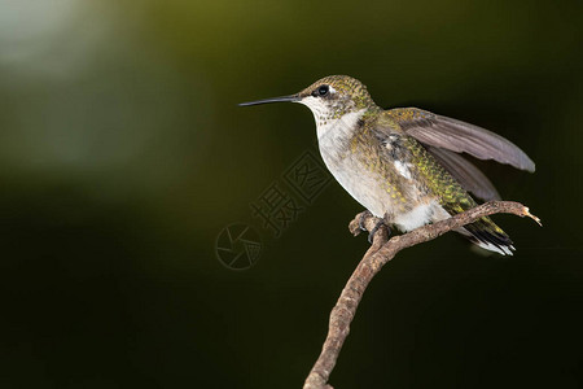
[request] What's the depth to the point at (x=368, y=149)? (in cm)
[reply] around 26.7 cm
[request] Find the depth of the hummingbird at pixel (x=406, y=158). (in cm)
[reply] around 27.2 cm
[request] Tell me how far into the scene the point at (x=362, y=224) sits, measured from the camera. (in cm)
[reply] around 29.3 cm
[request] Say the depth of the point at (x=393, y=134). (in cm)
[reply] around 27.0 cm
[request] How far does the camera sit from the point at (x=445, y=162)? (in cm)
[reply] around 27.2 cm
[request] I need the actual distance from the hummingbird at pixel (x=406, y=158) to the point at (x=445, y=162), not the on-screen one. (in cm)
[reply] around 1.1 cm
